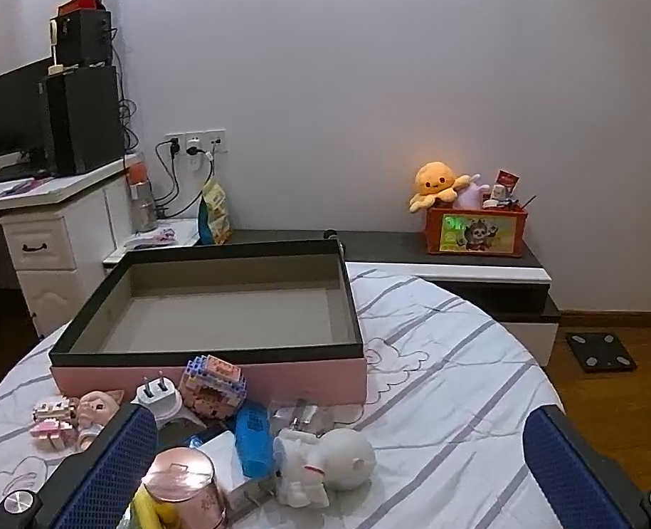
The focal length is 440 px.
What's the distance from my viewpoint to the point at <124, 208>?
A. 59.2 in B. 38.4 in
A. 59.2 in
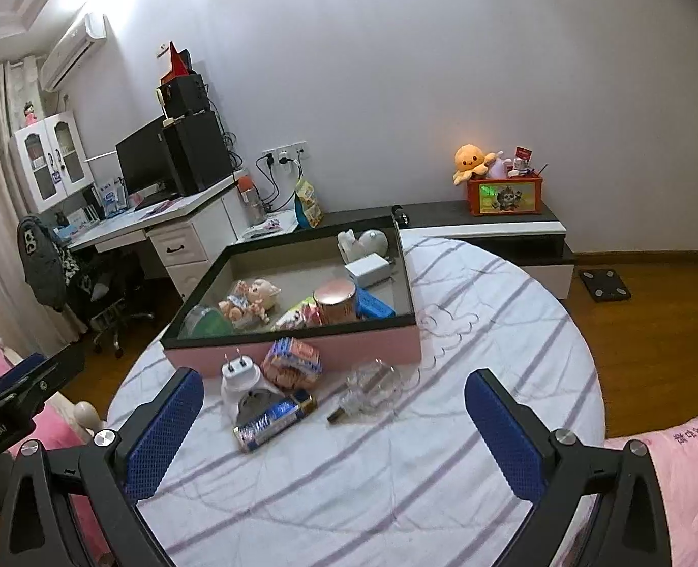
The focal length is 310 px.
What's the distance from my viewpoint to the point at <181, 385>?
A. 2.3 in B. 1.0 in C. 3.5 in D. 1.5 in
C. 3.5 in
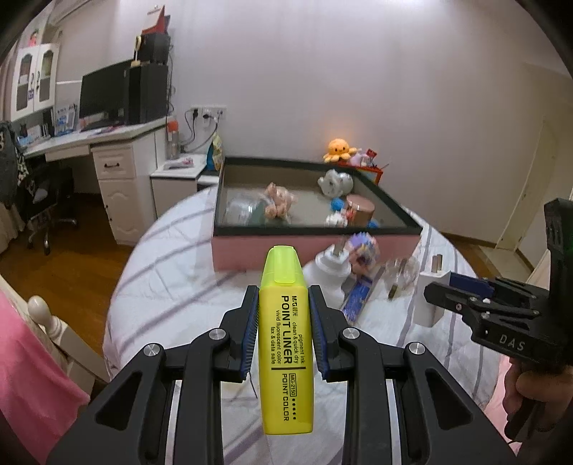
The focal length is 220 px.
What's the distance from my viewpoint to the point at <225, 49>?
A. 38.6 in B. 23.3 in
A. 38.6 in
